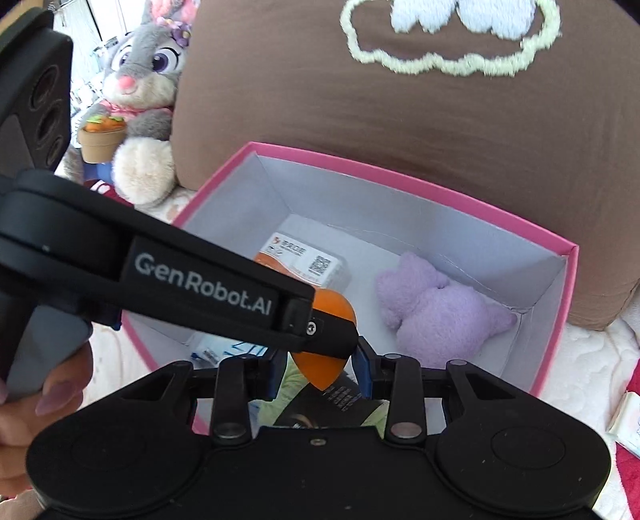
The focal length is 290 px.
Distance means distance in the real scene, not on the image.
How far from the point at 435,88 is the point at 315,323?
0.514 feet

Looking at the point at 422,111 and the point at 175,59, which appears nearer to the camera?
the point at 422,111

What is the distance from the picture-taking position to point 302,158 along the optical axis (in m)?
0.238

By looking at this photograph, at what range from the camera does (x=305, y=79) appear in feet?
0.689

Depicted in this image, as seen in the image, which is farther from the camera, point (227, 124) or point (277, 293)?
point (227, 124)

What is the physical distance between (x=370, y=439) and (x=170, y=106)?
579mm

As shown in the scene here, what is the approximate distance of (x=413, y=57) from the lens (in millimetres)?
145

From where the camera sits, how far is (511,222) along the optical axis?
15.0cm

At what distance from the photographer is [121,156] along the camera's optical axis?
37.2 cm

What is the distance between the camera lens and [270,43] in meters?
0.215

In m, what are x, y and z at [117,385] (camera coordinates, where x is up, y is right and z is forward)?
(-0.133, -0.247, 0.291)

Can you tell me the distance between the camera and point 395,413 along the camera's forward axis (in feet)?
0.206

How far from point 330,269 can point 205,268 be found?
0.198 metres

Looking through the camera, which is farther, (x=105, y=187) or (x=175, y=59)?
(x=105, y=187)

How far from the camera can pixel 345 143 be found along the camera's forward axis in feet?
0.714

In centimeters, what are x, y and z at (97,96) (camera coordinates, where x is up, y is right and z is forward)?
(70.7, -85.7, 76.1)

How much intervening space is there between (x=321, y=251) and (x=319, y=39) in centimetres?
18.8

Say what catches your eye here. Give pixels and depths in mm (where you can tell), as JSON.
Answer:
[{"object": "green-and-black packet", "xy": [339, 399], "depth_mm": 169}, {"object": "small packet", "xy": [628, 421]}, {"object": "box", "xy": [400, 215], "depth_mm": 223}, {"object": "grey bunny plush", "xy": [144, 80], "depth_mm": 351}]
